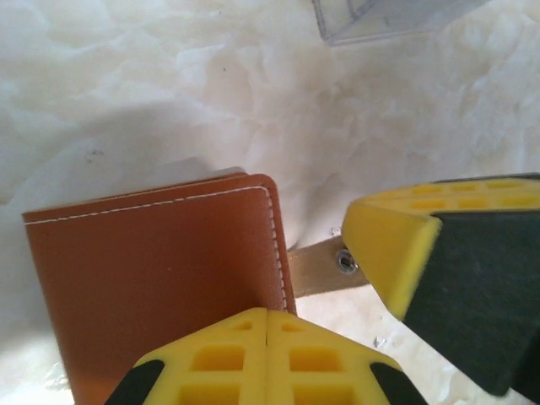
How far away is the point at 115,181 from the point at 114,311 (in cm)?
4.6

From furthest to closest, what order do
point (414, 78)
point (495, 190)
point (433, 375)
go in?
point (433, 375) → point (414, 78) → point (495, 190)

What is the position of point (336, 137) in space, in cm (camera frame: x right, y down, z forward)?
(3.6, -3.3, 16.5)

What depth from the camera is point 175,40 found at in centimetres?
12.4

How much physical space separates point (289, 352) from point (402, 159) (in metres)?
0.152

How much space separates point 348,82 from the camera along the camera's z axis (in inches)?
6.54

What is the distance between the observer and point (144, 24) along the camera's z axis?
4.65 inches

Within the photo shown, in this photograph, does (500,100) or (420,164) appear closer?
(420,164)

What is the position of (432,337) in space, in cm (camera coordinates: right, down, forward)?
(5.1, 4.0, 9.9)

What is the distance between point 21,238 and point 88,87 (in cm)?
5.4

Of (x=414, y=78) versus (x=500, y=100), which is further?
(x=500, y=100)

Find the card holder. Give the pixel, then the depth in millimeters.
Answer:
[160,270], 94 millimeters

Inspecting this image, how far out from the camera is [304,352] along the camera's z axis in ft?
0.235

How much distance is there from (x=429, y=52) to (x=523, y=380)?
175 mm

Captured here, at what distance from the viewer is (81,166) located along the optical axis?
11.1 cm

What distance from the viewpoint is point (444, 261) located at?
92 mm

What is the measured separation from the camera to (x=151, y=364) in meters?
0.063

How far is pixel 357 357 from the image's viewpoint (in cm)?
6.6
